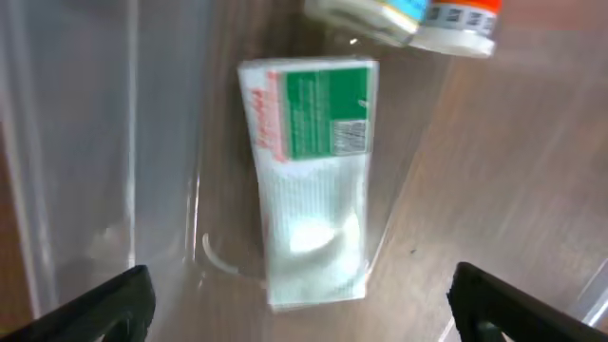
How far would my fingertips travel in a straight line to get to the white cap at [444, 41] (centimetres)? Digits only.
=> 9.8
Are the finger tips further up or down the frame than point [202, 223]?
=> down
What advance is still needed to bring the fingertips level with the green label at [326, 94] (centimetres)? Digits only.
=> 4.6
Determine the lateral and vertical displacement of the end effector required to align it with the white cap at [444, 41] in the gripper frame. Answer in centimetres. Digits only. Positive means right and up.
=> (5.1, 6.6)
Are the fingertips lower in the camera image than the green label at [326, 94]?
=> yes
